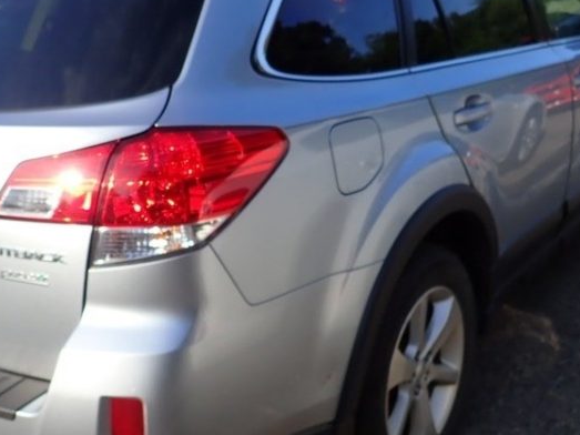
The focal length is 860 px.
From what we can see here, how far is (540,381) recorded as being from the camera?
348 cm

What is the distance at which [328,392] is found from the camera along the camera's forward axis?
2.24m

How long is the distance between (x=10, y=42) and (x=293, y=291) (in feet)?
3.19

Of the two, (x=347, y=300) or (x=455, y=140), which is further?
(x=455, y=140)

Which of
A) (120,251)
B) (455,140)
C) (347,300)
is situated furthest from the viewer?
(455,140)

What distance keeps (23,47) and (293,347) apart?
1.02m

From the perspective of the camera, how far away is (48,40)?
211 cm

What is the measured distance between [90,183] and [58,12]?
56 cm

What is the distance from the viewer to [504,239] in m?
3.26

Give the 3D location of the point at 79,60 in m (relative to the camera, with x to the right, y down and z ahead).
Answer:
(-0.51, -0.38, 2.04)

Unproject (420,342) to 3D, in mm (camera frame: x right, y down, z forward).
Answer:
(396, 380, 2688)

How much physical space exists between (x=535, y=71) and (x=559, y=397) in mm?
1235

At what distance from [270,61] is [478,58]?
1.15 meters

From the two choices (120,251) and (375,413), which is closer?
(120,251)

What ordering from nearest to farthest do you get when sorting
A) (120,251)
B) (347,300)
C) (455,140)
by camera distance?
(120,251) < (347,300) < (455,140)

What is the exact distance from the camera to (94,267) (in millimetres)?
1850

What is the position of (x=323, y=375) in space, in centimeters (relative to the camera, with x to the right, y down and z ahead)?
(8, 40, 221)

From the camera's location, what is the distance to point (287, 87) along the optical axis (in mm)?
2168

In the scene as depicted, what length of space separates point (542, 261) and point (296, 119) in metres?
1.95

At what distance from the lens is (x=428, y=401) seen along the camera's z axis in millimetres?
2761

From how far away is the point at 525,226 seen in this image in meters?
3.43

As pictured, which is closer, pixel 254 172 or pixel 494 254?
pixel 254 172

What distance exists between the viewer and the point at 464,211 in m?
2.78
